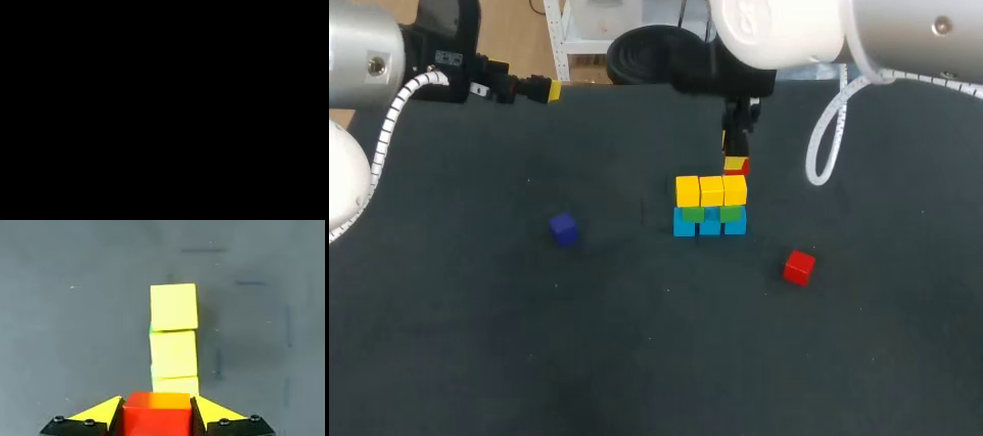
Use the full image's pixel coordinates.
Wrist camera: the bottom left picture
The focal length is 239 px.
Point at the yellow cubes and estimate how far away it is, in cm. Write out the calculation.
Position in the image: (176, 327)
Endpoints: (151, 309), (197, 307)
Size in pixels = √((197 - 151)² + (309 - 307)²) = 46 px
Real size ≈ 3.0 cm
Distance from the camera = focal length × real size / size in pixels = 239 × 3.0 / 46 = 15.6 cm
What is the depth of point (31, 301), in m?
0.253
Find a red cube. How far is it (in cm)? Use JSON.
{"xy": [156, 433], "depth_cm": 9.2}
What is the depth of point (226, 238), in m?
0.247
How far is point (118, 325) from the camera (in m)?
0.248
